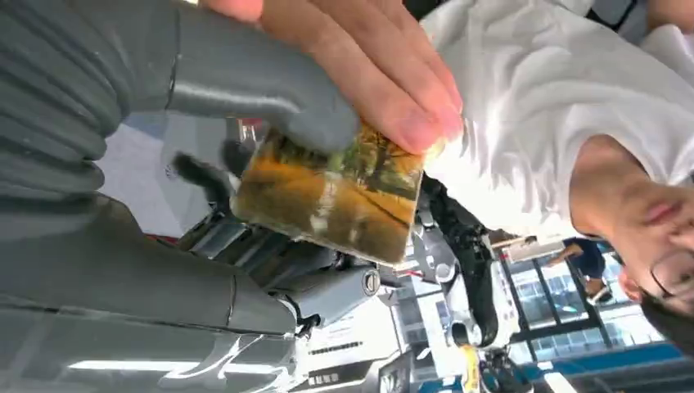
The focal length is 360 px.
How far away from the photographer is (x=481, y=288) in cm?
164.4

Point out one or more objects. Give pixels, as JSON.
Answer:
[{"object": "card", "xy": [332, 192]}]

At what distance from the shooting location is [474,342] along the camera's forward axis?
4.824ft
